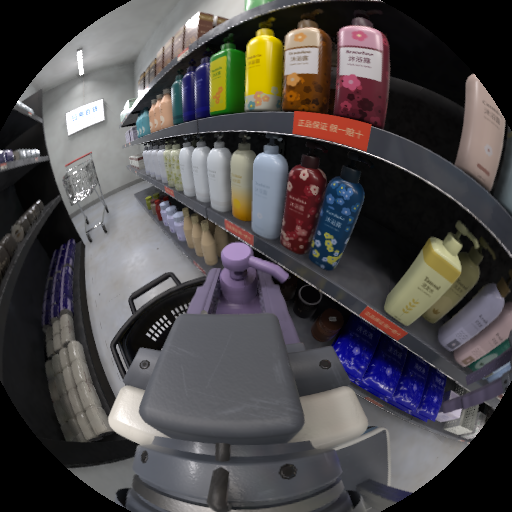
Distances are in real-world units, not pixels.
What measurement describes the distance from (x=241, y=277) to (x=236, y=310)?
33 mm

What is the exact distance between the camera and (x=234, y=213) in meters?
0.486

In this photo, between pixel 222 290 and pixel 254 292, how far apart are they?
0.029 m

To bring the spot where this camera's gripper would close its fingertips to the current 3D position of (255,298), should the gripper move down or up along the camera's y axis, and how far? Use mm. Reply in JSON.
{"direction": "down", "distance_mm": 20}

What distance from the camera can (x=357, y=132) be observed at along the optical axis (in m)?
0.159

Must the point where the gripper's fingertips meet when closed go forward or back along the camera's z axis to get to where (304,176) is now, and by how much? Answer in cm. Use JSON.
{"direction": "forward", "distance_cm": 10.5}

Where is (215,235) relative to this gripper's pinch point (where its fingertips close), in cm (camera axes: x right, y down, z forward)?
(-19.9, -12.8, 72.2)

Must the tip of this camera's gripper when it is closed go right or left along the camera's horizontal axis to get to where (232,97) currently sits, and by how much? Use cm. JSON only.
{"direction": "left", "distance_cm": 3.6}

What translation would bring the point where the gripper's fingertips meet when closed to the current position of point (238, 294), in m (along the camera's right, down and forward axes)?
(0.002, 0.013, -0.028)

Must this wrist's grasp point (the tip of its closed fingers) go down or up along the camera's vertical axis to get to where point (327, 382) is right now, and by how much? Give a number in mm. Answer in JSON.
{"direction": "down", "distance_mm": 23}

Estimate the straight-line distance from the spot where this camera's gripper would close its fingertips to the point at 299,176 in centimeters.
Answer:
21.7

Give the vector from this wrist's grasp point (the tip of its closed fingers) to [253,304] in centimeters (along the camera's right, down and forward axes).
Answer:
(1.4, 2.5, -1.6)

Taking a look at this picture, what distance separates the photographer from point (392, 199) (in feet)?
1.497

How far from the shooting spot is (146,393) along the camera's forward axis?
0.82 inches

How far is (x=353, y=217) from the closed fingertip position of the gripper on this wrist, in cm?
21.9

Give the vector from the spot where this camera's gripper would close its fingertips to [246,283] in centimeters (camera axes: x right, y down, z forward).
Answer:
(0.8, 0.4, -2.7)

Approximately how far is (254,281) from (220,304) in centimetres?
4.0

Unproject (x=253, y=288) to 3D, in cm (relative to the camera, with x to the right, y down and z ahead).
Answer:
(-0.2, 2.8, 14.3)

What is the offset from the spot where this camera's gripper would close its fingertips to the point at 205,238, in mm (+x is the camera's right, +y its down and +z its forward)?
(-234, -106, 655)

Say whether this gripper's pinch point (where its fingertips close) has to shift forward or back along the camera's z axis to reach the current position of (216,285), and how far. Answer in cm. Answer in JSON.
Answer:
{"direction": "back", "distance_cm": 3.4}
